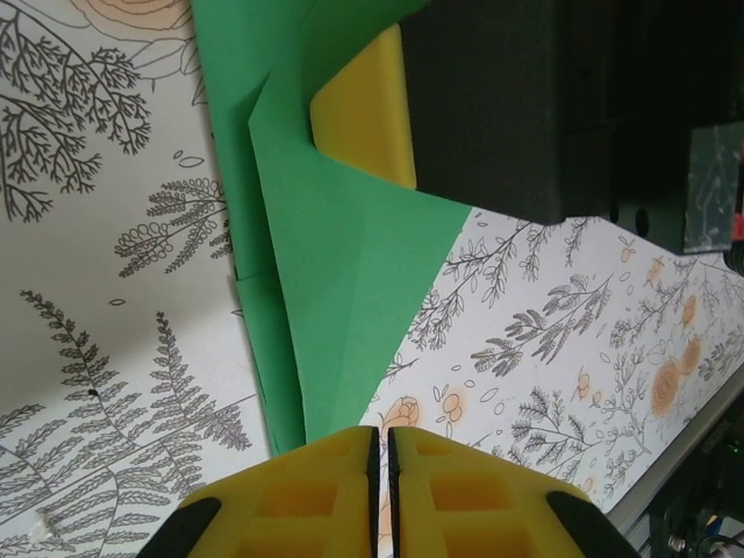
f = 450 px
> What's the offset between my fingertips and the green paper @ (363,243), per axis of my own frame? [centimetres]
Left: 0.6 cm / up: 1.7 cm / forward: 7.0 cm.
